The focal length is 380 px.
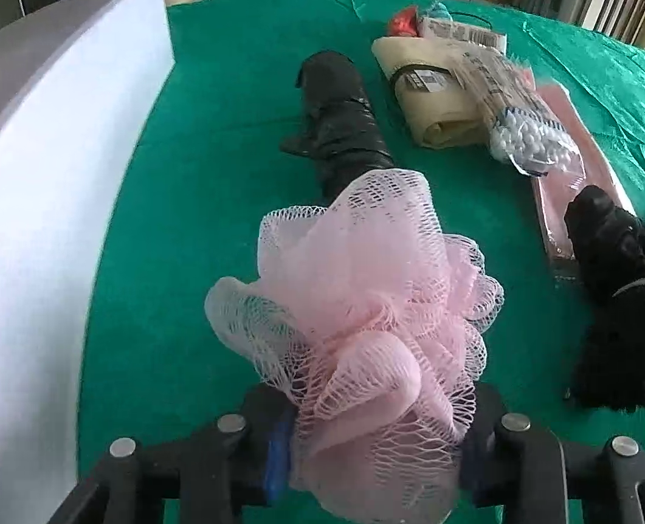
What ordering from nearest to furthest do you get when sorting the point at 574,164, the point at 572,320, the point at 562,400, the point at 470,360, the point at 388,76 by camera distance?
the point at 470,360 → the point at 562,400 → the point at 572,320 → the point at 574,164 → the point at 388,76

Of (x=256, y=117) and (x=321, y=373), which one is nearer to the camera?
(x=321, y=373)

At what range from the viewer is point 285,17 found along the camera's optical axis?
37.6 cm

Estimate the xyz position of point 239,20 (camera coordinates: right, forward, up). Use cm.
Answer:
(-10.9, 37.6, 28.6)

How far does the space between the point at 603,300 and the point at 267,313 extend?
170mm

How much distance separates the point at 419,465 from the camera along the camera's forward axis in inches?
3.18

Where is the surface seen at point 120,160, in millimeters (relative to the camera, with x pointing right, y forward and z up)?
(-138, 220, 66)

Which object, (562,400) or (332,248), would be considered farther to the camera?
(562,400)

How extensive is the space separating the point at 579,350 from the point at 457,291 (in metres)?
0.111

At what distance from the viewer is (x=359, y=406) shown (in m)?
0.083

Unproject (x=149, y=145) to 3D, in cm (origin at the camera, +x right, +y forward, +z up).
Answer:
(-12.9, 24.6, 8.3)

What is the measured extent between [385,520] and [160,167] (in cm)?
23.5

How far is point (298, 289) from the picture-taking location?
0.102 meters

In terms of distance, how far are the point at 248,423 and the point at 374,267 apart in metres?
0.052

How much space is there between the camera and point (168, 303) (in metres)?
0.176

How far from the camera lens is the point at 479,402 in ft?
0.276

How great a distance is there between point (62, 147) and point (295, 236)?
0.451ft

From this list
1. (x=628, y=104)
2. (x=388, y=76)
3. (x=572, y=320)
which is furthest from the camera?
(x=628, y=104)

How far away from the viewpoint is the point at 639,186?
22.5 cm

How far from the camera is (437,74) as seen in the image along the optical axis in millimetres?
236

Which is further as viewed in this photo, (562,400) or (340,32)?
(340,32)

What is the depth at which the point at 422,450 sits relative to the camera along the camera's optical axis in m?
0.081

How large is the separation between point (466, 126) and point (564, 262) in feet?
0.353
